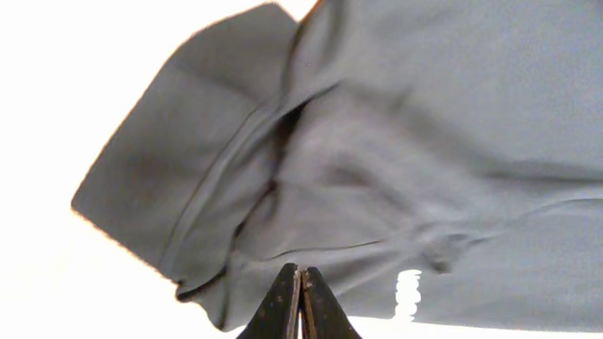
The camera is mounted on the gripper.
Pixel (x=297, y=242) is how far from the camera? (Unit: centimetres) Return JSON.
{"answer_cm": 19.7}
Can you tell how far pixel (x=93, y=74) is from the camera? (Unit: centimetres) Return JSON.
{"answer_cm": 16.5}
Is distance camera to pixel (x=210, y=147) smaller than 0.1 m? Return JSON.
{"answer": false}
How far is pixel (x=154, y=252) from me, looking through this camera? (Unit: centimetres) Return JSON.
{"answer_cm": 19.2}
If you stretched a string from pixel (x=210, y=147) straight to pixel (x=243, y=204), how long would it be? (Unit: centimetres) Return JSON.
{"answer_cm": 4.1}
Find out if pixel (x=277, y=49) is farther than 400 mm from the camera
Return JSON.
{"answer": false}
